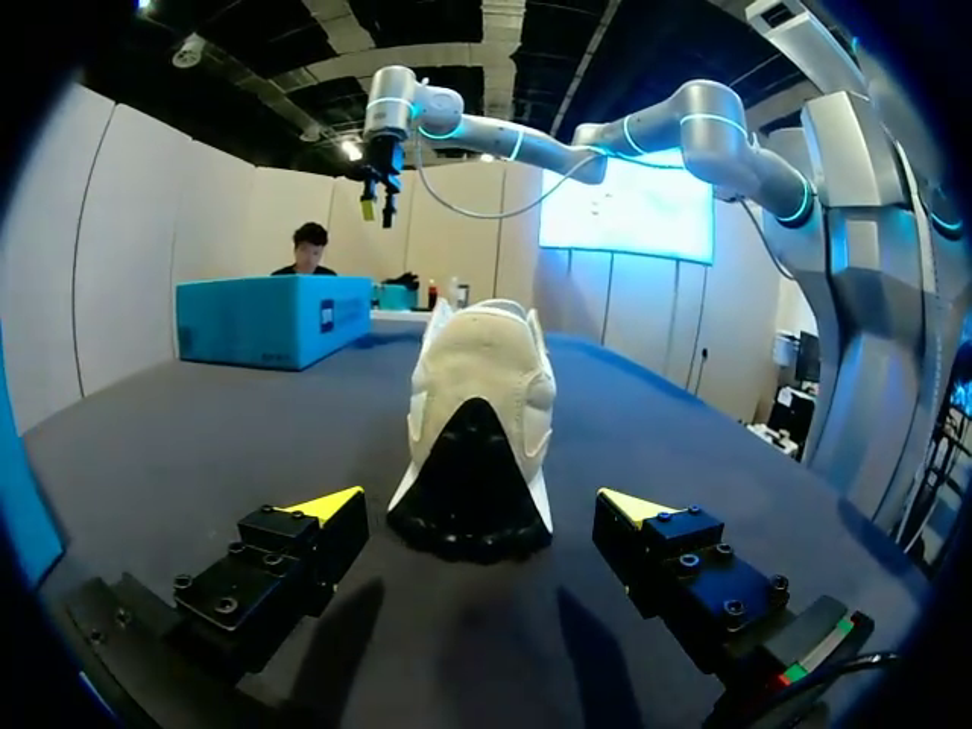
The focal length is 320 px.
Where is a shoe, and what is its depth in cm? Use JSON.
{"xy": [471, 501], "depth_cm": 14.0}
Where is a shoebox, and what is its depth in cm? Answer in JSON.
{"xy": [271, 322], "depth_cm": 39.2}
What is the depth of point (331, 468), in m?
0.209
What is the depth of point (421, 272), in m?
2.440
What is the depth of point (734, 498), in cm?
18.9
